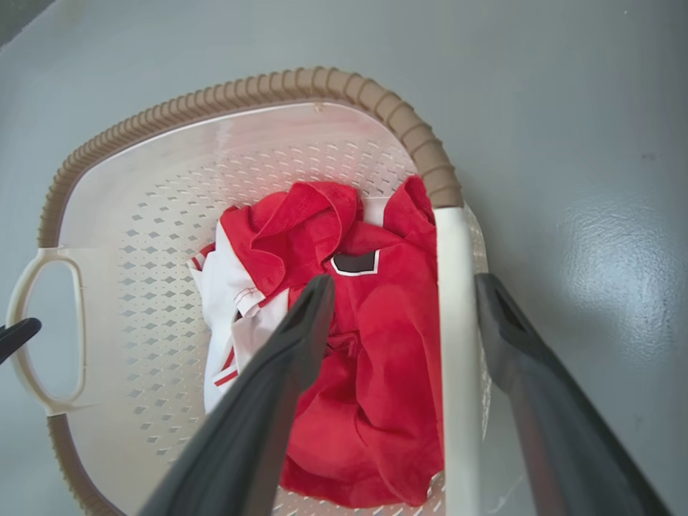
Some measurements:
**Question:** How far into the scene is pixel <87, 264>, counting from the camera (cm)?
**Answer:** roughly 25.8 centimetres

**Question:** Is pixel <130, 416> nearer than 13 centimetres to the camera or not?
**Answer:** nope

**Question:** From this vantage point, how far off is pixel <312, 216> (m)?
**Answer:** roughly 0.234 metres

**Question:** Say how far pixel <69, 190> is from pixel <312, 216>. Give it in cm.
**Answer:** roughly 15.2 centimetres

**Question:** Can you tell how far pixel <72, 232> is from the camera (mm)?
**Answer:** roughly 249 millimetres

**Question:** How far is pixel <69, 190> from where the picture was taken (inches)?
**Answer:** roughly 9.3 inches

